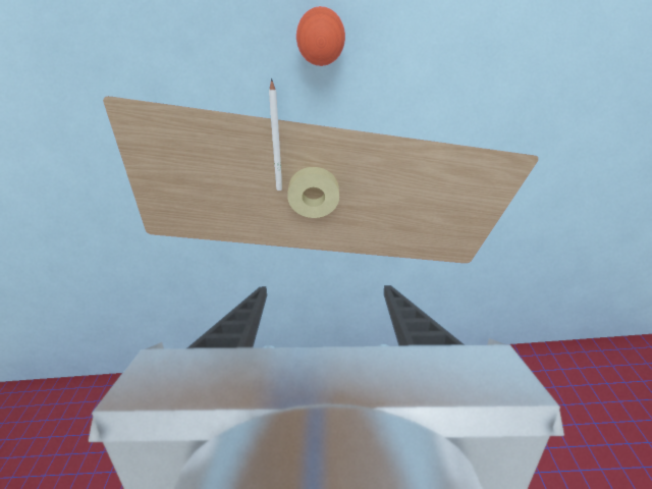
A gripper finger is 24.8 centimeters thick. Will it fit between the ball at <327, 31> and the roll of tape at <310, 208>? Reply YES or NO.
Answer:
NO.
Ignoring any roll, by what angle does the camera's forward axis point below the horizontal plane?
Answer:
48°.
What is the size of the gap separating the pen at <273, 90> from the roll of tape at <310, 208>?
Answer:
0.8 centimeters.
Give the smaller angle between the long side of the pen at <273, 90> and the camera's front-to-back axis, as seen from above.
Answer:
4°.
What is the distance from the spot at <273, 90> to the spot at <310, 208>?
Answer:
15.6 centimeters.
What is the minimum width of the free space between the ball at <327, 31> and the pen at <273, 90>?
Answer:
4.5 centimeters.
